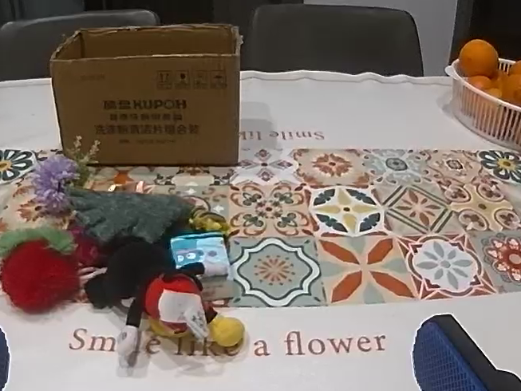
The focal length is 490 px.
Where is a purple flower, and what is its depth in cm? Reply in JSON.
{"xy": [55, 178], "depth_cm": 53.7}
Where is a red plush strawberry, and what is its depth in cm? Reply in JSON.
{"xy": [37, 274], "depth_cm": 41.9}
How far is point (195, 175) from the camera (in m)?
0.627
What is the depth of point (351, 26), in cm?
96.1
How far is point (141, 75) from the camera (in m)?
0.571
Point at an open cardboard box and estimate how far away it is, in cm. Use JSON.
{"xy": [151, 96], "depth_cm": 58.7}
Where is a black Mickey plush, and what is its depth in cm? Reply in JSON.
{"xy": [159, 280], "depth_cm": 38.3}
